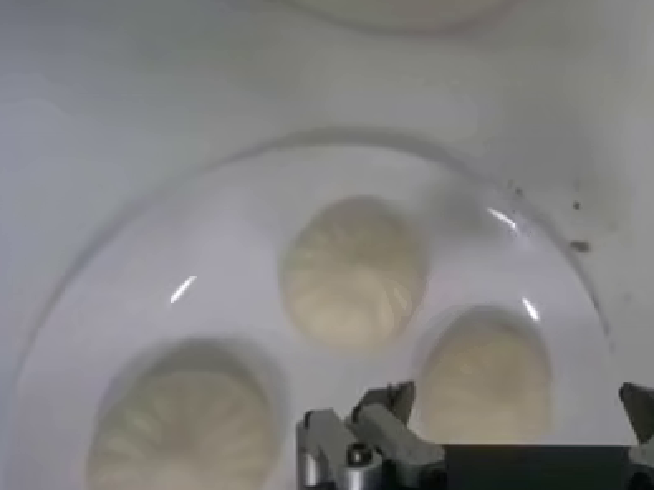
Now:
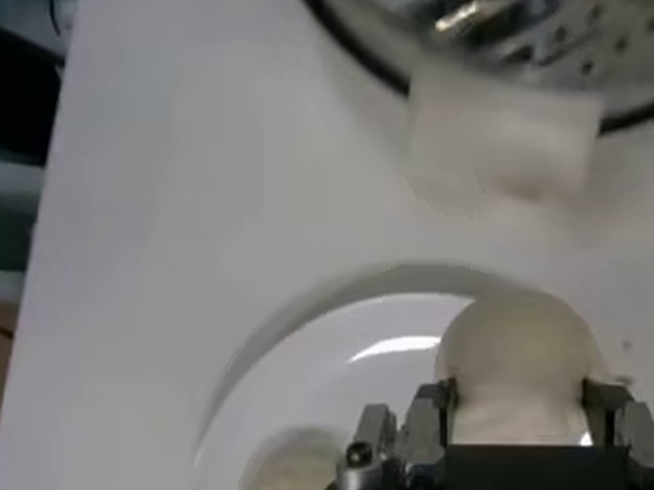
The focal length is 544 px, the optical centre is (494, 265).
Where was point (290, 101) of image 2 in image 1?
out of view
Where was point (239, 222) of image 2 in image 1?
[60, 76]
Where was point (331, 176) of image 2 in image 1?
[190, 15]
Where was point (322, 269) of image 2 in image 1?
[191, 130]
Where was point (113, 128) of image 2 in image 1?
out of view
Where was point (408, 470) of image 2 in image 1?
on the gripper
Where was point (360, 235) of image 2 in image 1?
[239, 86]
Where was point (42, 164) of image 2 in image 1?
out of view
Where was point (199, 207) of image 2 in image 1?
out of view
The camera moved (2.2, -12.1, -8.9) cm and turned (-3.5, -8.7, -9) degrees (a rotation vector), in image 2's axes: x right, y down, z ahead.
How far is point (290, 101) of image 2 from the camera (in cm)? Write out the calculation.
Same point in image 1: out of view, so can't triangulate
Estimated depth ≈ 41.9 cm
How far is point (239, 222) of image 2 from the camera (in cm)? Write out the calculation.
Same point in image 1: (60, 76)
Lens distortion: small
Corrected for the turn = (60, 76) rotated by (3.5, 8.7, 9) degrees = (206, 3)
Shift in y = 3 − 222 = -219 px
Pixels from centre = 3 − 265 = -262 px
Depth = (focal length × move down − pixels from centre × move ahead) / shift = (544 × (-12.1) − (-262) × (-8.9)) / (-219) = (-6582.4 − 2331.8) / (-219) = -8914.2 / (-219) = 40.7 cm
